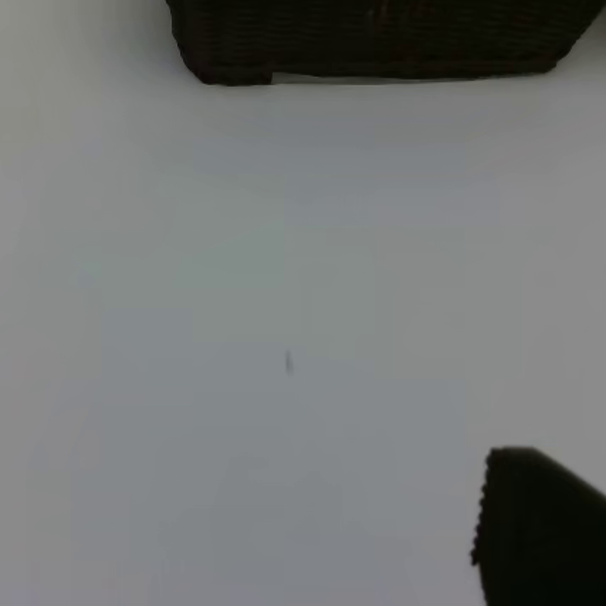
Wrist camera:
### What's the camera's distance to the dark basket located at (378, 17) (mm)? Don't use digits.
Four hundred eighty-eight millimetres.

### Sighting down the gripper, is the dark basket within 40 millimetres of that line?
Nope.

